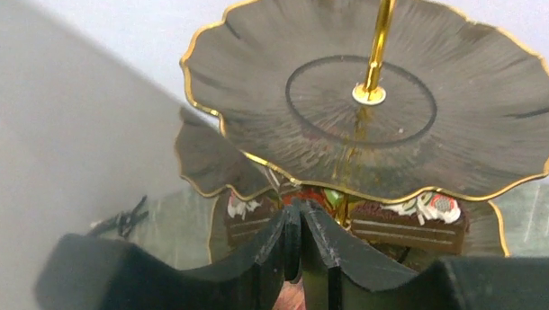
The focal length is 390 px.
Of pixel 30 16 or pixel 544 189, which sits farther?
pixel 30 16

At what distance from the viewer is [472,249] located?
0.818ft

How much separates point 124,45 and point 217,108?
1.289 ft

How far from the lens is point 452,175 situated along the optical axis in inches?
5.84

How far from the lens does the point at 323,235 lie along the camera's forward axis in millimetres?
98

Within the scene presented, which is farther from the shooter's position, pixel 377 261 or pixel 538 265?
pixel 377 261

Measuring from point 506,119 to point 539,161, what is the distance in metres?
0.04

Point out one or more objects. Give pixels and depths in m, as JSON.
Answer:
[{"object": "dark gold-rimmed three-tier stand", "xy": [382, 114], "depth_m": 0.191}]

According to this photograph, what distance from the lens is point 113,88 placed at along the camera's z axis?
1.787ft

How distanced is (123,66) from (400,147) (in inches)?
18.09

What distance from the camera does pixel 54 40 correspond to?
20.74 inches

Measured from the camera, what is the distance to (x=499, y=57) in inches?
8.03

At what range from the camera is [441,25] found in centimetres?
22.8

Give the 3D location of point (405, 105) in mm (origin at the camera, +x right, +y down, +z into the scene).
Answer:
(66, -25, 197)

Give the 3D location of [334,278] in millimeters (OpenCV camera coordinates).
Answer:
(12, 24, 76)

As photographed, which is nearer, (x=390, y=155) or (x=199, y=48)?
(x=390, y=155)

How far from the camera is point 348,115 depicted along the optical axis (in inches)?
7.44

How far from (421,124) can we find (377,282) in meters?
0.14
